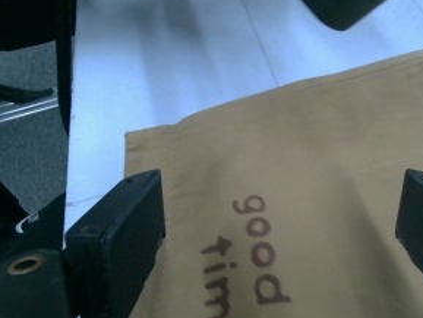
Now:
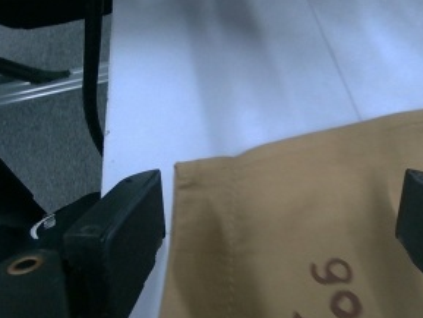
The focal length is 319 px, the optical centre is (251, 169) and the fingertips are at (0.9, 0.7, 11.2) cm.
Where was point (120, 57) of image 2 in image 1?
[83, 57]
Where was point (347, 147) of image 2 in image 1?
[263, 108]
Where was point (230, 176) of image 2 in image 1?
[169, 139]
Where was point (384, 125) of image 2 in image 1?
[294, 88]
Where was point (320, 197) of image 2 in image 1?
[241, 149]
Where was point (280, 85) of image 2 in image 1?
[213, 67]
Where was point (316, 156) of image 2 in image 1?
[239, 117]
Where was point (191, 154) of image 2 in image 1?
[139, 126]
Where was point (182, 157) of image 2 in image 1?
[131, 128]
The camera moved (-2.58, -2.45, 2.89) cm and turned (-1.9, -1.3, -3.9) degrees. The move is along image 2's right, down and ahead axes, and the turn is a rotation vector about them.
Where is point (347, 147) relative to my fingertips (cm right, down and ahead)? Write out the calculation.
In image 1: (263, 108)
Lens distortion: small
Without the rotation = (263, 108) rotated by (1.9, 1.3, 3.9) degrees = (275, 98)
Shift in x = 275 − 347 = -72 px
Pixels from centre = 275 − 251 = 24 px
Depth = (focal length × move right − pixels from centre × move ahead) / shift = (319 × (-2.58) − 24 × 2.89) / (-72) = (-823.02 − 69.36) / (-72) = -892.38 / (-72) = 12.4 cm
Right of the camera = (x − centre x) × depth / focal length = (347 − 251) × 12.4 / 319 = 3.7 cm
Down from the camera = (y − centre y) × depth / focal length = (147 − 169) × 12.4 / 319 = -0.9 cm
Offset = (right, down, depth) − fingertips = (3.7, -0.9, 12.4) − (0.9, 0.7, 11.2) = (2.8, -1.6, 1.2) cm
Between the fingers? no
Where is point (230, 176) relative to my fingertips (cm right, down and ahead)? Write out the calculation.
In image 1: (169, 139)
Lens distortion: small
Without the rotation = (169, 139) rotated by (1.9, 1.3, 3.9) degrees = (179, 123)
Shift in y = 123 − 176 = -53 px
Pixels from centre = 123 − 169 = -46 px
Depth = (focal length × move down − pixels from centre × move ahead) / shift = (319 × (-2.45) − (-46) × 2.89) / (-53) = (-781.55 − (-132.94)) / (-53) = -648.61 / (-53) = 12.2 cm
Right of the camera = (x − centre x) × depth / focal length = (230 − 251) × 12.2 / 319 = -0.8 cm
Down from the camera = (y − centre y) × depth / focal length = (176 − 169) × 12.2 / 319 = 0.3 cm
Offset = (right, down, depth) − fingertips = (-0.8, 0.3, 12.2) − (0.9, 0.7, 11.2) = (-1.7, -0.4, 1.0) cm
Between the fingers? maybe
